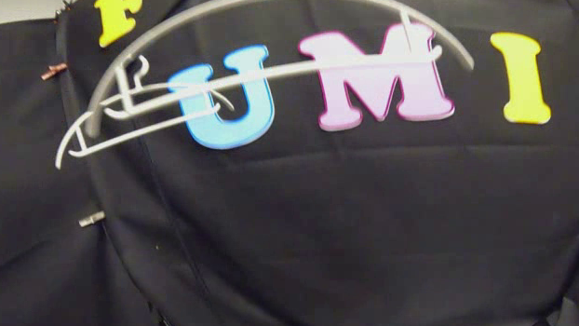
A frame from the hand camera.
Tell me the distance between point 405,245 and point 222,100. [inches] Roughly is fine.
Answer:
28 inches
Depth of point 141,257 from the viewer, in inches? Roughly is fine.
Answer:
40 inches
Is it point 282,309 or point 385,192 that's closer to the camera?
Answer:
point 385,192
